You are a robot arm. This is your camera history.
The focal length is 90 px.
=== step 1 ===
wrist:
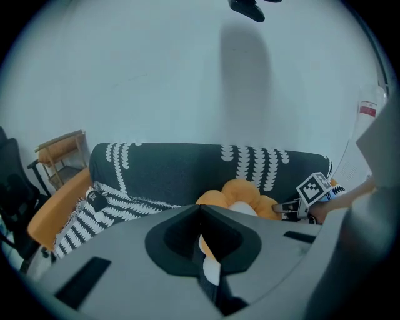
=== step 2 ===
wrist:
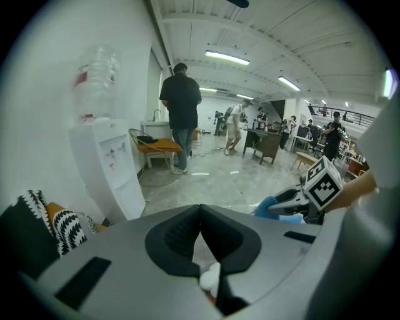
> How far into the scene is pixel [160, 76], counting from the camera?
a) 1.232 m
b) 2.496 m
b
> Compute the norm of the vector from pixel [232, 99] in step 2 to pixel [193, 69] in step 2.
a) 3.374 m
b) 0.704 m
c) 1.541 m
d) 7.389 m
a
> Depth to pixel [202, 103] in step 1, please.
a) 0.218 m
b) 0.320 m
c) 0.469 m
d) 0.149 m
b
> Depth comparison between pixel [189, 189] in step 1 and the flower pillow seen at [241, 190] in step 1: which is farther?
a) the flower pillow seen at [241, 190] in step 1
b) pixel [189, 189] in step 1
b
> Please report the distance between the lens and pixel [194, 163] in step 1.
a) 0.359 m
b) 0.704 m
a
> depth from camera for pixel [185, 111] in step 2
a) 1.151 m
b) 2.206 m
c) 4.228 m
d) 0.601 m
a
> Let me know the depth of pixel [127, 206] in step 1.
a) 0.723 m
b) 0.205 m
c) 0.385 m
c
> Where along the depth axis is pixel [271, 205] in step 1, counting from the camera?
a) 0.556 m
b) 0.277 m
b
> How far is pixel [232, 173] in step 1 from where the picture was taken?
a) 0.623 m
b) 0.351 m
b
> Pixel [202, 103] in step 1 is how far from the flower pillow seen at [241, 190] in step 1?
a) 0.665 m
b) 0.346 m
b
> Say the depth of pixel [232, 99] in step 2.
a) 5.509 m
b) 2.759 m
a
